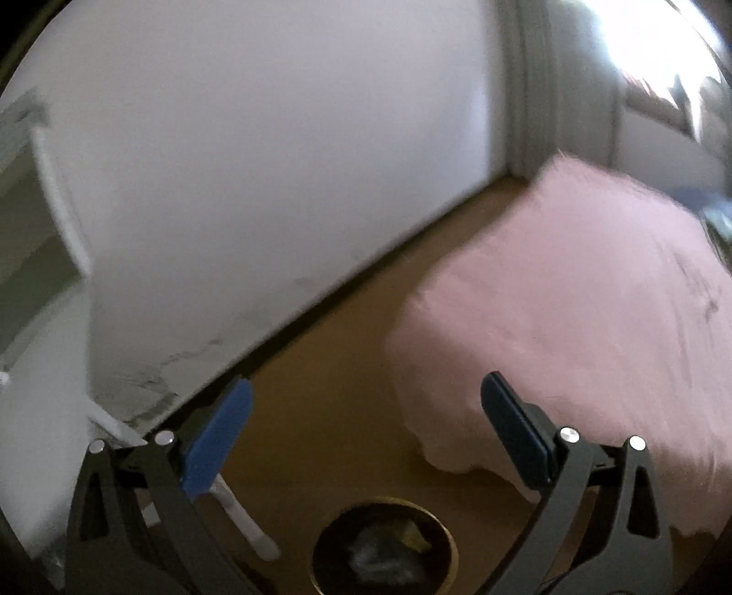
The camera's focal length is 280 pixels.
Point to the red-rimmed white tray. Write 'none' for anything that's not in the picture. none
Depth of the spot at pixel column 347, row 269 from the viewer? 108.1 cm
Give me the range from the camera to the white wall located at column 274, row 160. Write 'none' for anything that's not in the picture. 66.5 cm
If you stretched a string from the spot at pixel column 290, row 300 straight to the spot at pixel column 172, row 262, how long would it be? 43.4 cm
